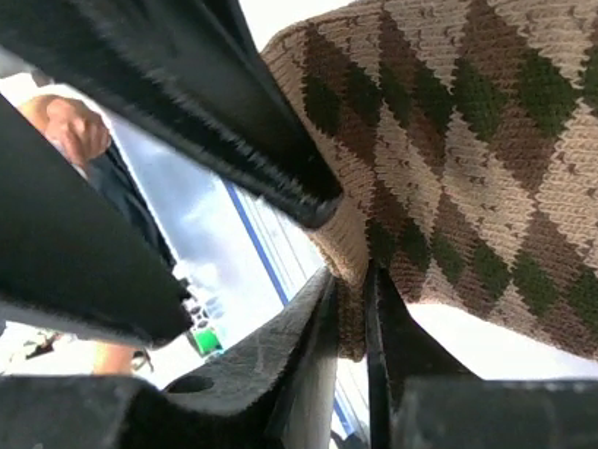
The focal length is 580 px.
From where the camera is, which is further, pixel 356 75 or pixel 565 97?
pixel 356 75

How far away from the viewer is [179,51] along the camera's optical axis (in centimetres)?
7.9

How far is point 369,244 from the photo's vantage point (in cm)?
14.6

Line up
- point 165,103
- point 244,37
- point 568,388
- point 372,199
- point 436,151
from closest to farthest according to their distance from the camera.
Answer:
point 568,388, point 165,103, point 244,37, point 436,151, point 372,199

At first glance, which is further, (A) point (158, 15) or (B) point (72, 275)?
(B) point (72, 275)

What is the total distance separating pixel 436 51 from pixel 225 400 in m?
0.07

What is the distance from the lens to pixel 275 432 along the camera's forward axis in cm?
7.6

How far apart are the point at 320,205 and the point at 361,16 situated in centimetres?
5.0

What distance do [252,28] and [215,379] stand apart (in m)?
0.15

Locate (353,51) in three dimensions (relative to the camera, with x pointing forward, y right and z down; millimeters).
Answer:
(128, 12, -39)

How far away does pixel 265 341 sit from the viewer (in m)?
0.10

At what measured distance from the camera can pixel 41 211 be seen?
0.363 ft

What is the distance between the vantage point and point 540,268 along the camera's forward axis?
107 mm

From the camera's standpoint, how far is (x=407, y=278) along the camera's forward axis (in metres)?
0.15

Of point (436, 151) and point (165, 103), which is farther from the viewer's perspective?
point (436, 151)

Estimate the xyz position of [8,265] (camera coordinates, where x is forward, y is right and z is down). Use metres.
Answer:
(0.098, -0.046, 0.006)

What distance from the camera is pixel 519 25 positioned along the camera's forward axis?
0.09 meters

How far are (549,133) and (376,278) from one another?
5.4 centimetres

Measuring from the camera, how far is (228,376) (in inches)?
3.21

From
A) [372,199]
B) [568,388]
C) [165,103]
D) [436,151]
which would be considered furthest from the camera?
[372,199]

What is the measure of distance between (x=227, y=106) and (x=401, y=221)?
0.07 m

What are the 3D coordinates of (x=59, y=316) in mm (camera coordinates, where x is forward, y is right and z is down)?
(100, -39, 15)

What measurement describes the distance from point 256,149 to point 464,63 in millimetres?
44
